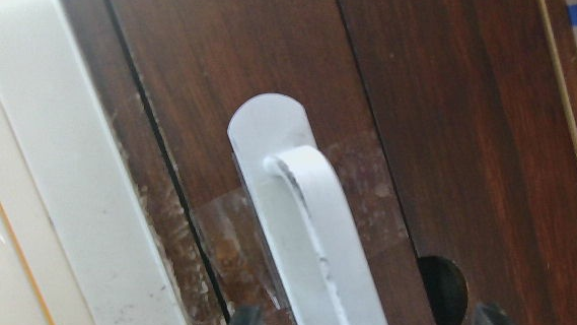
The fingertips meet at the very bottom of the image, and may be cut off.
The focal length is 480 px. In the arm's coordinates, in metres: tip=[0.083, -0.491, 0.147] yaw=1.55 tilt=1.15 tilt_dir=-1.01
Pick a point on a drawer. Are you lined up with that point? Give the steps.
Drawer: at (437, 111)
Going straight down, the gripper lands at: (366, 314)
Offset right in the picture ≈ -0.057 m, ignoring height (the point only appears right of the landing spot because of the viewpoint)
Offset up in the picture ≈ 0.029 m
Picture right, in the arm's axes = (cos(yaw), sin(yaw)) = (cos(1.55), sin(1.55)) = (0.021, 1.000)
Picture up, in the arm's axes = (-sin(yaw), cos(yaw)) = (-1.000, 0.021)
Move = offset right × picture right + offset up × picture up = -0.057 × (0.021, 1.000) + 0.029 × (-1.000, 0.021) = (-0.030, -0.056) m
Goal = tip + move = (0.083, -0.491) + (-0.030, -0.056) = (0.053, -0.547) m
Distance to move = √((-0.030)² + (-0.056)²) = 0.064 m
Lined up (within 0.02 m)? 0.064 ≥ 0.02, so no
